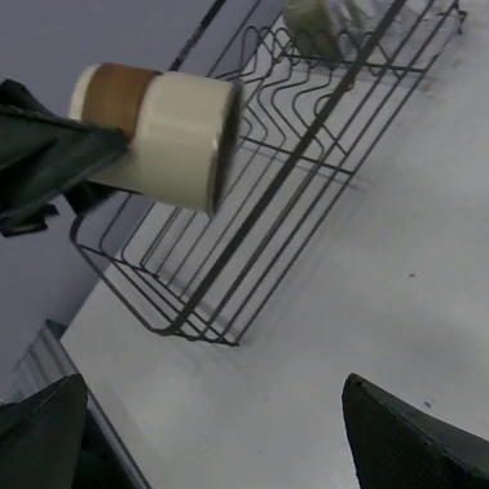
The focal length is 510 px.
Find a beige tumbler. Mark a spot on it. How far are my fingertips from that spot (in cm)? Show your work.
Where the fingertips would meet: at (211, 379), depth: about 14.9 cm
Beige tumbler: at (177, 119), depth: about 24.7 cm
Ahead = object depth - fingertip depth = 24.7 - 14.9 = 9.8 cm
Right of the fingertips: about -1.7 cm
Down from the fingertips: about -11.4 cm
Distance = sqrt(ahead^2 + right^2 + down^2) = sqrt(9.8^2 + (-1.7)^2 + (-11.4)^2) = 15.1 cm
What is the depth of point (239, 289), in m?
0.527
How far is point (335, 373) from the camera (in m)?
0.419
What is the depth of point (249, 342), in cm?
49.3
